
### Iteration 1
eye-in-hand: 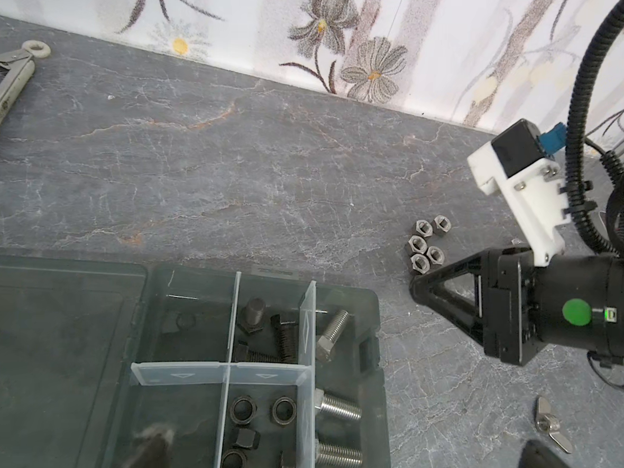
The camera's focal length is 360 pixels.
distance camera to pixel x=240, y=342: 30.8 cm
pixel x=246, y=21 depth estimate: 50.9 cm
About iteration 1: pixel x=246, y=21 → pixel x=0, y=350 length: 44.3 cm

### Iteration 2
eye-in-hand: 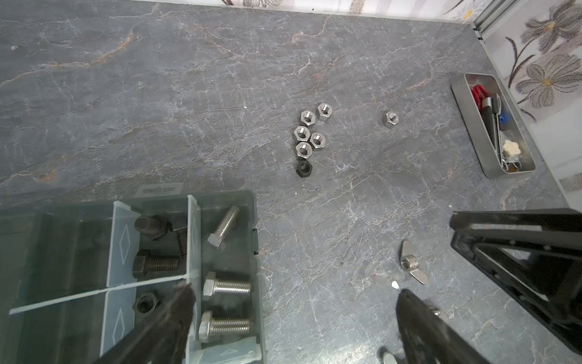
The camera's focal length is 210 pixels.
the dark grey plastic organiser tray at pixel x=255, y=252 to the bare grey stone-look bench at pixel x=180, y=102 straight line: 22.6 cm
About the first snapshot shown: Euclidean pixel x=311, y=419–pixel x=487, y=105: 60.5 cm
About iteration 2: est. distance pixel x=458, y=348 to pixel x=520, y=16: 78.8 cm
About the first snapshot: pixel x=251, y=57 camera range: 54.5 cm
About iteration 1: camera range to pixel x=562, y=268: 20.9 cm
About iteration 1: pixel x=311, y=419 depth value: 25.6 cm
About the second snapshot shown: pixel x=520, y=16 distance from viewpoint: 49.3 cm
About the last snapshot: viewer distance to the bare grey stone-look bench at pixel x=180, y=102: 30.7 cm
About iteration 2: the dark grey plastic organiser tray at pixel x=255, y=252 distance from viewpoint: 23.6 cm
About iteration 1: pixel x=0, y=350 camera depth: 28.4 cm
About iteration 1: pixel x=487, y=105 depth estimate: 63.3 cm
